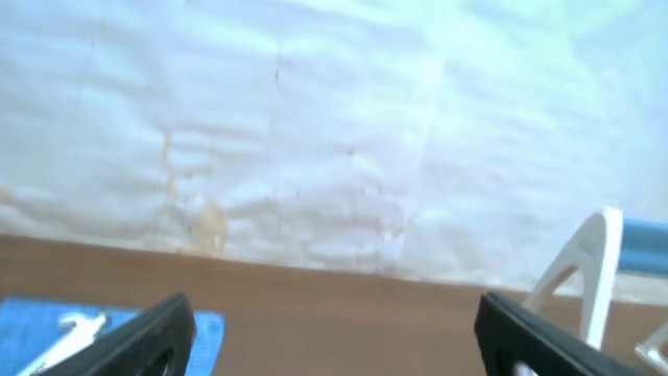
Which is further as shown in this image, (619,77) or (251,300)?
(619,77)

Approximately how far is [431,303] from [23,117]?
819mm

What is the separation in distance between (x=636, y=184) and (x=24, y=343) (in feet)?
3.73

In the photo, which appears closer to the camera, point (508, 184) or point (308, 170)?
point (308, 170)

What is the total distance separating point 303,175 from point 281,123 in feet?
0.35

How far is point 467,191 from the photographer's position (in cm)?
70.9

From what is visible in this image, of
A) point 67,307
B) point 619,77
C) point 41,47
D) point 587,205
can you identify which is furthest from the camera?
point 587,205

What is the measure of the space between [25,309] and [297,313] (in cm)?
38.6

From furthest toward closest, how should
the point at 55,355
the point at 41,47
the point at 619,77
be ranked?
the point at 619,77 > the point at 41,47 > the point at 55,355

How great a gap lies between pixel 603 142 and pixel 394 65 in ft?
1.61

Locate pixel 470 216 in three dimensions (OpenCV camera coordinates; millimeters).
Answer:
(309, 59, 725)

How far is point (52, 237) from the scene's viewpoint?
643 mm

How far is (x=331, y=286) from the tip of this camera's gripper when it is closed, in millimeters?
588

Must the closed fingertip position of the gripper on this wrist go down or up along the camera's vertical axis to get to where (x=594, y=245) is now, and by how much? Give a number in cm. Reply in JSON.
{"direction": "down", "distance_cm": 3.9}

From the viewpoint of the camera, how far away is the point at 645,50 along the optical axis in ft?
2.19

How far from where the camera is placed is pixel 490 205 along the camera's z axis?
0.72m

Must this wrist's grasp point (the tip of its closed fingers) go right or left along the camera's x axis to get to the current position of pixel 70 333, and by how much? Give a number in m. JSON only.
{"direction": "left", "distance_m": 0.331}

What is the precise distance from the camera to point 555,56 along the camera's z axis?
2.141 feet

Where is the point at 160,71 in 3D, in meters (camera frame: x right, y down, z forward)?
(-0.290, -0.205, 0.587)

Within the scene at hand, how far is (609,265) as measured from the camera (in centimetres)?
42.0

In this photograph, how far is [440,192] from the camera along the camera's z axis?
70.3 cm

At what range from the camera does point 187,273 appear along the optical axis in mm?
621

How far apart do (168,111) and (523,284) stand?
33.36 inches

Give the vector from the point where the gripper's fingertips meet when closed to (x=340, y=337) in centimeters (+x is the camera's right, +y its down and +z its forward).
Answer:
(2.2, 19.9, 43.7)

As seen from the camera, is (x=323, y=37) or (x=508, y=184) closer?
(x=323, y=37)

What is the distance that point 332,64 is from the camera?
0.61 metres

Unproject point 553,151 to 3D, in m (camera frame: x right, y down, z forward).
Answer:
(0.478, -0.078, 0.707)
